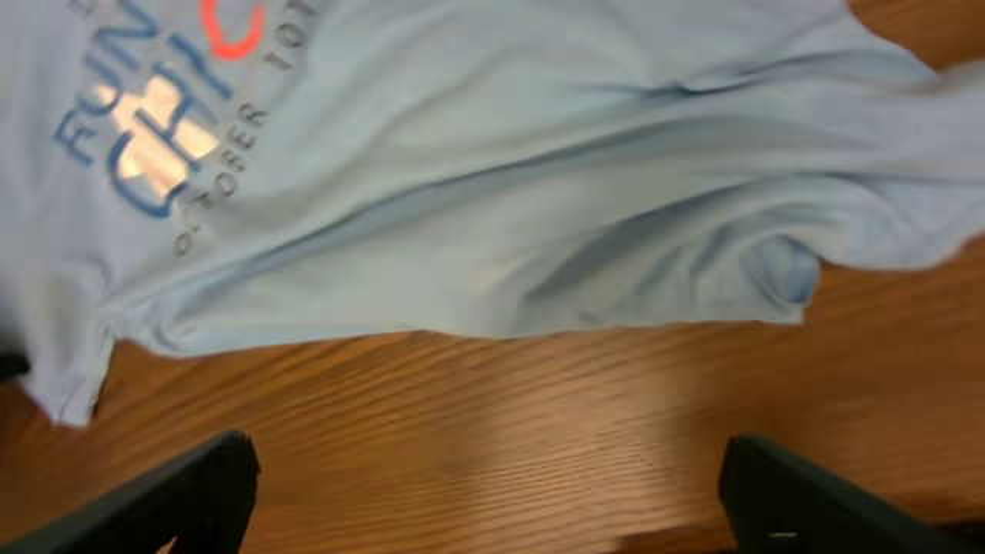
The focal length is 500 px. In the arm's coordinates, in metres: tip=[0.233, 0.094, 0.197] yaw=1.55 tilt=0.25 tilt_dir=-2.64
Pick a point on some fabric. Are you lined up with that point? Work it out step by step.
Fabric: at (305, 170)
Going straight down, the gripper lands at: (532, 268)
Offset right in the image ≈ -0.141 m
Offset up in the image ≈ 0.052 m
Image right, in the arm's axes = (cos(yaw), sin(yaw)) = (cos(1.55), sin(1.55)) = (0.021, 1.000)
Image up, in the arm's axes = (-sin(yaw), cos(yaw)) = (-1.000, 0.021)
Move = offset right · image right + offset up · image up = -0.141 · (0.021, 1.000) + 0.052 · (-1.000, 0.021) = (-0.055, -0.140) m
Goal = tip + move = (0.233, 0.094) + (-0.055, -0.140) = (0.178, -0.046) m
Distance to move = √((-0.055)² + (-0.140)²) = 0.150 m
Lined up (within 0.02 m)? 0.150 ≥ 0.02, so no
